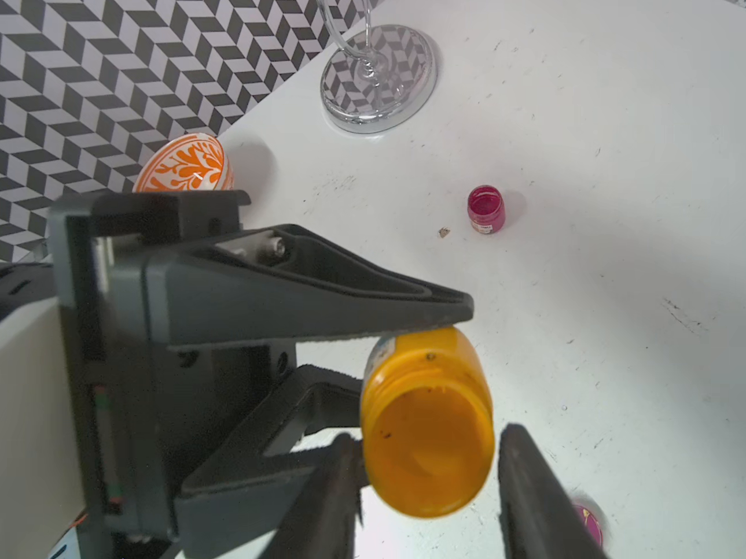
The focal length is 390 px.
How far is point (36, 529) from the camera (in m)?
0.085
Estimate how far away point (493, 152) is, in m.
0.404
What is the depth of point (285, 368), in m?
0.143
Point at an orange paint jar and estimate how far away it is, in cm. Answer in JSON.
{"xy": [423, 355], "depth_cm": 9.2}
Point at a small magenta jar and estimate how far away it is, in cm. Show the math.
Position in the image: (485, 210)
Edge pixels: (482, 186), (490, 233)
Apparent span = sqrt((490 - 482)^2 + (233 - 186)^2) = 48 px
Physical span: about 4.2 cm
Depth = focal length * physical span / apparent span = 390 * 4.2 / 48 = 34.1 cm
